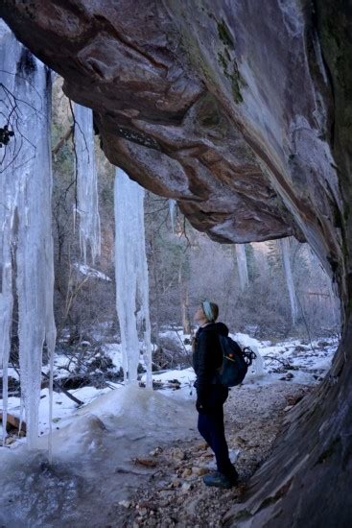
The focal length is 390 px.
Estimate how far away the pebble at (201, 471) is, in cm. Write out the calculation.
Opposite edges: (191, 468), (208, 472)
Actual size: about 13.2 cm
Apparent size = sqrt((208 - 191)^2 + (472 - 468)^2) = 17 px
Depth = focal length * actual size / apparent size = 390 * 13.2 / 17 = 302.8 cm
